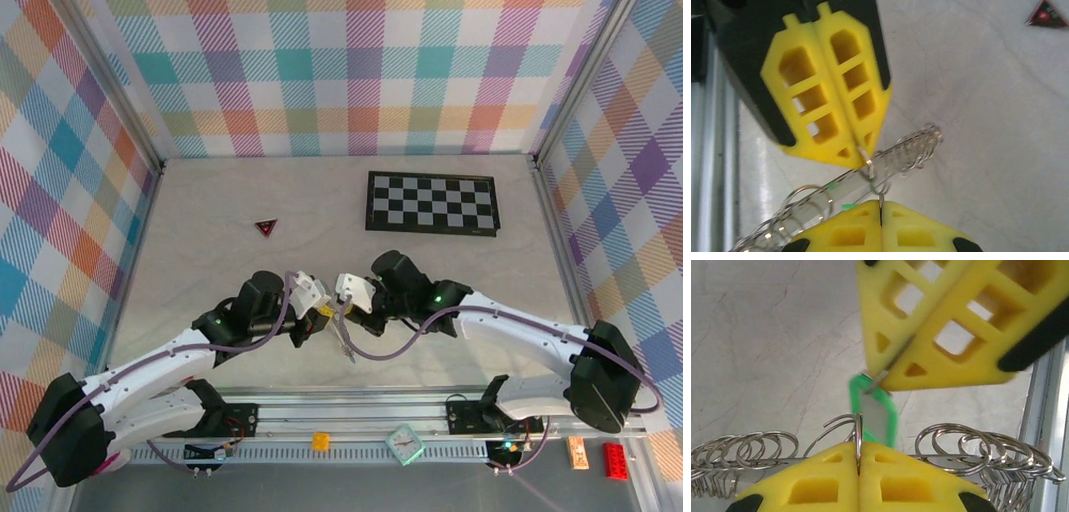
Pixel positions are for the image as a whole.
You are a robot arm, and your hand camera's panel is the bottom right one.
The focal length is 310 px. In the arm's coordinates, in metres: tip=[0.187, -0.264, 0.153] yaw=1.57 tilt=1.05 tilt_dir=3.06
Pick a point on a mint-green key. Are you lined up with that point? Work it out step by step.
Mint-green key: at (873, 409)
Where the gripper would land if lowered straight down: (828, 509)
Offset right in the image: about 0.006 m
Offset up in the image: about 0.017 m
Image right, in the arm's axes = (cos(yaw), sin(yaw)) = (cos(1.57), sin(1.57)) = (0.001, 1.000)
Image up, in the arm's axes = (-sin(yaw), cos(yaw)) = (-1.000, 0.001)
Move = offset right * image right + offset up * image up = 0.006 * (0.001, 1.000) + 0.017 * (-1.000, 0.001) = (-0.017, 0.006) m
Target = tip + move = (0.187, -0.264) + (-0.017, 0.006) = (0.170, -0.258) m
Length of the move = sqrt((-0.017)^2 + 0.006^2) = 0.018 m
Lined up (within 0.02 m)? 0.018 < 0.02, so yes
